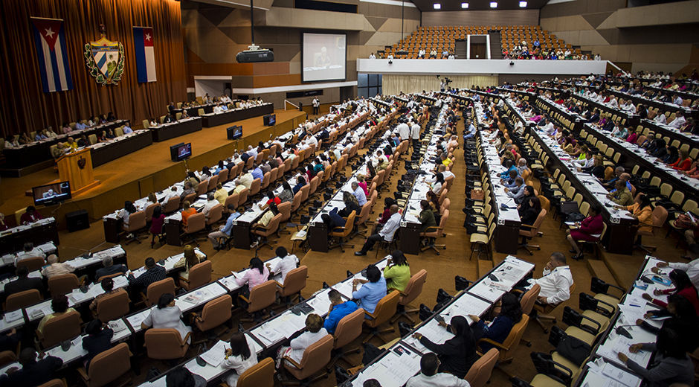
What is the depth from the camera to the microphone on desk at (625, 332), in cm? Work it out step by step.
Edges: (614, 329), (632, 336)
True span across the view ≈ 22.5 cm
Apparent span = √((632 − 614)² + (336 − 329)²) = 19 px
Focal length ≈ 410 px
Distance = focal length × true span / apparent span = 410 × 22.5 / 19 = 485.5 cm
